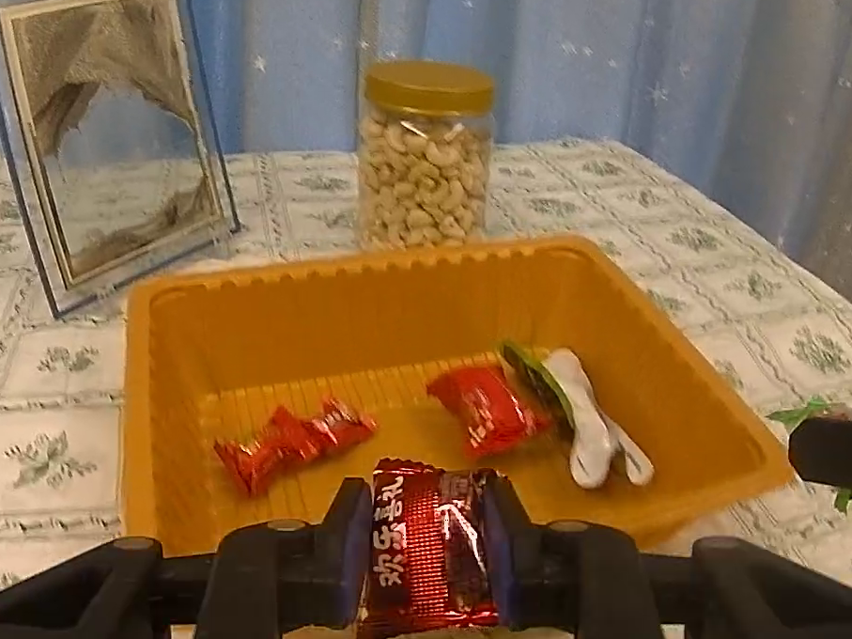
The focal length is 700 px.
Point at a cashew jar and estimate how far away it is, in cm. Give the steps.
Position in the image: (426, 163)
Edges: (357, 152), (490, 158)
Span in the image = √((490 - 357)² + (158 - 152)²) = 133 px
Actual span ≈ 9.7 cm
Depth = focal length × actual span / span in the image = 700 × 9.7 / 133 = 51.1 cm
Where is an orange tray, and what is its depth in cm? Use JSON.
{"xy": [355, 295], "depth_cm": 38.7}
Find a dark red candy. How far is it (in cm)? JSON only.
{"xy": [435, 558], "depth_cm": 13.6}
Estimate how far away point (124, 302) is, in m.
0.451
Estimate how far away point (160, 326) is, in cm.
34.3
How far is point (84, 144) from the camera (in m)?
0.414
